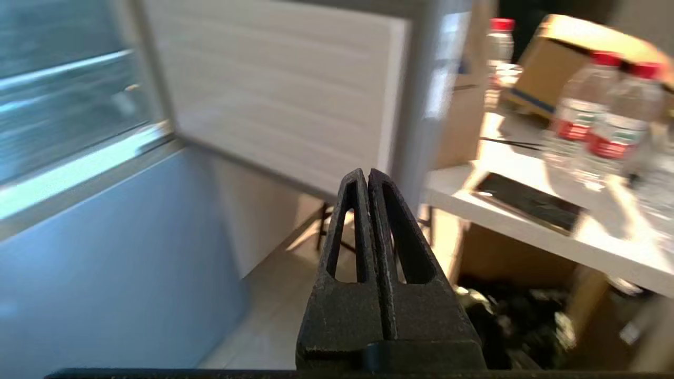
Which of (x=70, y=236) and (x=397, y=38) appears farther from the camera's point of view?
(x=70, y=236)

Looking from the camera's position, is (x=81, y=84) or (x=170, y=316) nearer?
(x=81, y=84)

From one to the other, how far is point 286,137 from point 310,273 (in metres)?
0.879

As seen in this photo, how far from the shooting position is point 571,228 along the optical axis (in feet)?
1.707

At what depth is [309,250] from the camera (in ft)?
4.685

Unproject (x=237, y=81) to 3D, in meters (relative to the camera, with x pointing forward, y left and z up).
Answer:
(0.561, 0.166, 0.184)

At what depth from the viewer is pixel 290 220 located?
136.3 centimetres

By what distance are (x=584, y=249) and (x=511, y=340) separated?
0.624m

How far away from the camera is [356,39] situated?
0.428 meters

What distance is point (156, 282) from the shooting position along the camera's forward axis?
2.750 ft

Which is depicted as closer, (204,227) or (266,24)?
(266,24)

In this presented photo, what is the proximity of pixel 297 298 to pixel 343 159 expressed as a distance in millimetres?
871

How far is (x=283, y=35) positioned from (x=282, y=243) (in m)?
1.076

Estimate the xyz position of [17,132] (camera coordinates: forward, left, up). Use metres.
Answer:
(0.582, 0.554, 0.103)

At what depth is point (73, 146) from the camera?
65.6cm

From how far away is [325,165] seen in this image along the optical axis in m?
0.573

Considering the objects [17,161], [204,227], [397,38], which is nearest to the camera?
[397,38]

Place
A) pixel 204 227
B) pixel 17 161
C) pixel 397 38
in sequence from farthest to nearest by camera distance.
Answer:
pixel 204 227 → pixel 17 161 → pixel 397 38

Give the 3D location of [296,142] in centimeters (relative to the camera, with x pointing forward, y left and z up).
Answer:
(57.2, 7.0, 8.4)

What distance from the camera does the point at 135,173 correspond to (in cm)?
70.6

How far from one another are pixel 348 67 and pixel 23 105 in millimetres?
568

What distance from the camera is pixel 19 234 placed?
57.6 centimetres

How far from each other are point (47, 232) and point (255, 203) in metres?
0.594
